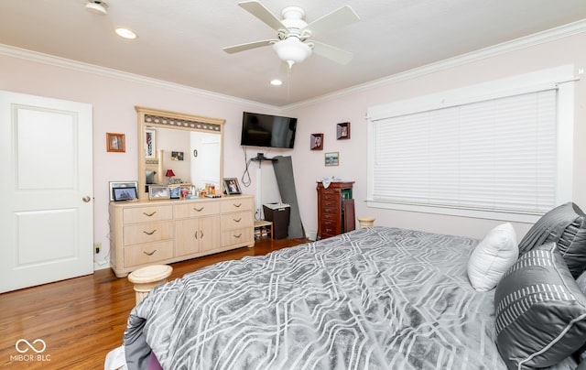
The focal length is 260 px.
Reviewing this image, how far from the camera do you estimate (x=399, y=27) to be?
7.60ft

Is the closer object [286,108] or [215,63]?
[215,63]

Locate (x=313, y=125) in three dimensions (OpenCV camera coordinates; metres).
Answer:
(0.37, -1.06, 4.60)

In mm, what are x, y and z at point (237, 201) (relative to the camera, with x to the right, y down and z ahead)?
(-868, 251, 4062)

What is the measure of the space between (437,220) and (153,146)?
386 cm

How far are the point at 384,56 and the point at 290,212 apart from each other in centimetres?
293

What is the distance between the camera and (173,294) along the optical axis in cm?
129

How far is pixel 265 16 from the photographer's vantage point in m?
1.64

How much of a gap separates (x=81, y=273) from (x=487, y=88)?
501 centimetres

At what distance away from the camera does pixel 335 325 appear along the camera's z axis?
100 cm

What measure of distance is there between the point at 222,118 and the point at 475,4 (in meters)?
3.49

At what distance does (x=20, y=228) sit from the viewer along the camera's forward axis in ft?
8.93

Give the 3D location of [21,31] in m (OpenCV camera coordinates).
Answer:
(-2.49, -1.41, 2.38)

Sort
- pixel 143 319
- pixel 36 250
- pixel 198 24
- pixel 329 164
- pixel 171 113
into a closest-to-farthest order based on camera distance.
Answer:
pixel 143 319 → pixel 198 24 → pixel 36 250 → pixel 171 113 → pixel 329 164

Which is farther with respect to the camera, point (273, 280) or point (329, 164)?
point (329, 164)

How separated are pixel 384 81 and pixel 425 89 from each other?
22.2 inches

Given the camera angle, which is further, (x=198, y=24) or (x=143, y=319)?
(x=198, y=24)

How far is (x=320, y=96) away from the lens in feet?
14.3

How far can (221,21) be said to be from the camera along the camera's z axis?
2.20 meters

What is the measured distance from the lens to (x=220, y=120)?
4.18 meters

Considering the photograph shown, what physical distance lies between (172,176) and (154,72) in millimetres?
1379

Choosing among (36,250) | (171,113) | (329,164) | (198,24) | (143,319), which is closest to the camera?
(143,319)

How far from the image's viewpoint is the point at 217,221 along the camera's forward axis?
382cm
